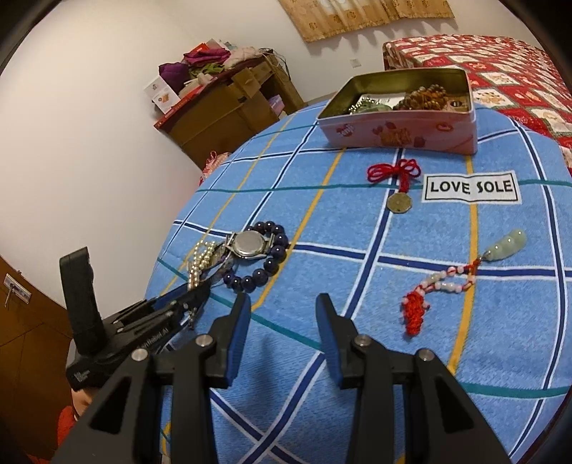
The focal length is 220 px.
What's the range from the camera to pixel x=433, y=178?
approximately 6.2 inches
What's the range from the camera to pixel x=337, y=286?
approximately 6.2 inches
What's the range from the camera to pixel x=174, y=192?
approximately 49.8 inches
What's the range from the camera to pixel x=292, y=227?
approximately 8.7 inches
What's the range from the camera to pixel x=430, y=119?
approximately 5.7 inches
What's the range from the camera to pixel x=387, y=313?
approximately 4.8 inches
